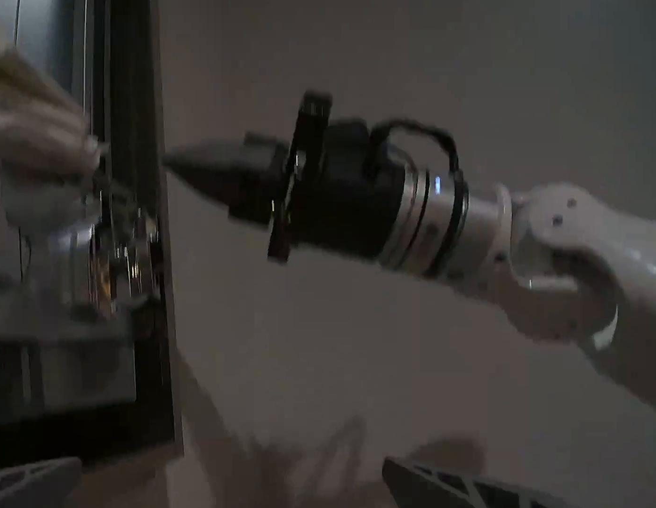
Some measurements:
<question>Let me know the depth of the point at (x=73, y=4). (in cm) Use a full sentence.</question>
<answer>From the look of it, the point at (x=73, y=4) is 32.5 cm from the camera.</answer>
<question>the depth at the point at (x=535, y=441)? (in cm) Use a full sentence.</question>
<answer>Relative to the camera, the point at (x=535, y=441) sits at a depth of 52.1 cm.</answer>
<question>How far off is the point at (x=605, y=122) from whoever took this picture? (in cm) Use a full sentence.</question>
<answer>The distance from the camera to the point at (x=605, y=122) is 56.9 cm.</answer>
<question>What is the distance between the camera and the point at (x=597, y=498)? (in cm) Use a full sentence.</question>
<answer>The point at (x=597, y=498) appears at a camera distance of 49.6 cm.</answer>
